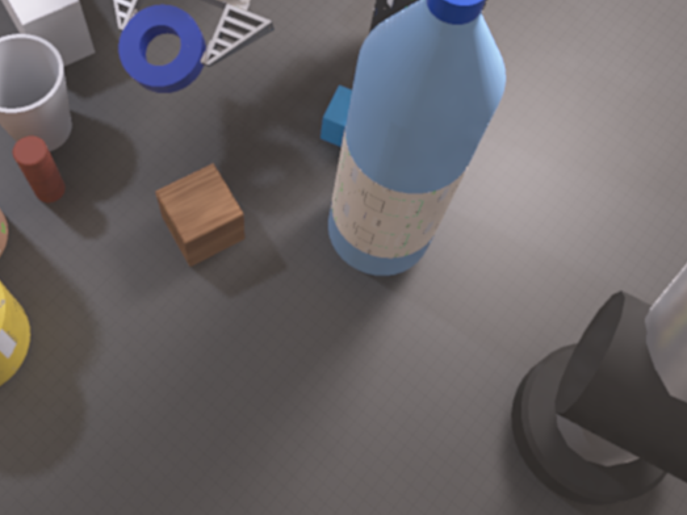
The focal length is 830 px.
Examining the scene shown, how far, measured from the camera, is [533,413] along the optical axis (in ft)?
2.052

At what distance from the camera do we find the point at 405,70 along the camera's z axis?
0.457 meters

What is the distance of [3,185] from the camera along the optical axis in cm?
68.9

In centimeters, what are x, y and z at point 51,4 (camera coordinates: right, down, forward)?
(-24.4, -21.2, 67.3)

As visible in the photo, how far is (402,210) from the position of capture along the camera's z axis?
0.573 meters

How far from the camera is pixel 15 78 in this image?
681mm

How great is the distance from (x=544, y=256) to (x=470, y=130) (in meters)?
0.257

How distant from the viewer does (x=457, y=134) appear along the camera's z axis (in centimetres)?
48.1

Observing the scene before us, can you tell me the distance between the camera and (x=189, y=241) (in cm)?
63.2

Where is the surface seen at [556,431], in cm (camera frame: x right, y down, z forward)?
(15.5, 12.7, 62.2)

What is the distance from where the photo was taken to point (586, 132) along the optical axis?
0.761 meters

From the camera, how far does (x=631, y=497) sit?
0.613 meters

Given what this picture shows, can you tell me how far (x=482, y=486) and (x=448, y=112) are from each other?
30.8 centimetres

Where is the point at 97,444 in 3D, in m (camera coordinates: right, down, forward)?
(-0.185, 0.141, 0.620)
